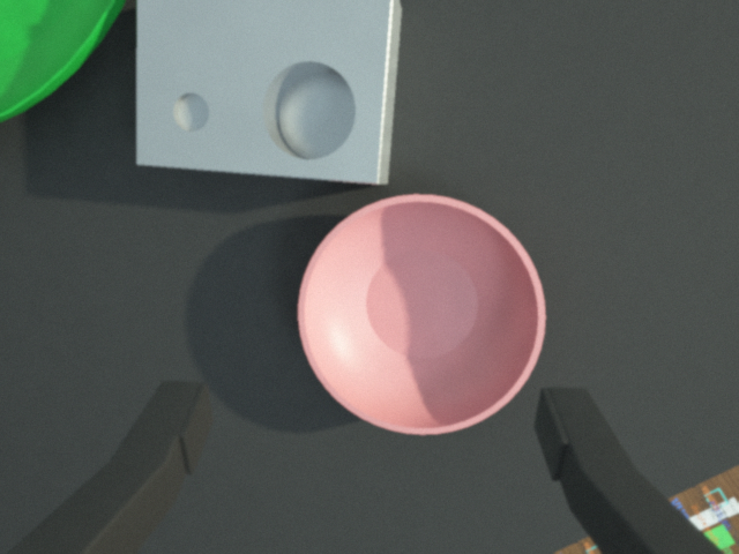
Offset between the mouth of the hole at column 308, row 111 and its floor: 2.3 centimetres
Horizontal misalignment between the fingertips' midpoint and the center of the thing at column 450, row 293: 1.3 centimetres
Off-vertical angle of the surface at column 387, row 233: 56°
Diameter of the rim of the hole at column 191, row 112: 1.6 centimetres
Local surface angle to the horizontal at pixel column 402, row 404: 54°
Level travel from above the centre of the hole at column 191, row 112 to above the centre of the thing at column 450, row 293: 13.3 centimetres
